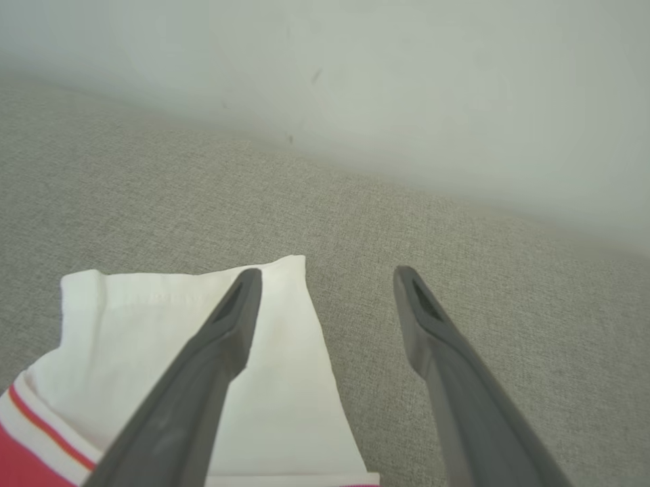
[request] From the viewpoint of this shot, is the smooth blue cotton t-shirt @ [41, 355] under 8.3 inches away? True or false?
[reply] smooth blue cotton t-shirt not found
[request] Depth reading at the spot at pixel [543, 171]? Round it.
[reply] approx. 14 inches
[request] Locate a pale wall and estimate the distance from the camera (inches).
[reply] [447, 82], 13 inches
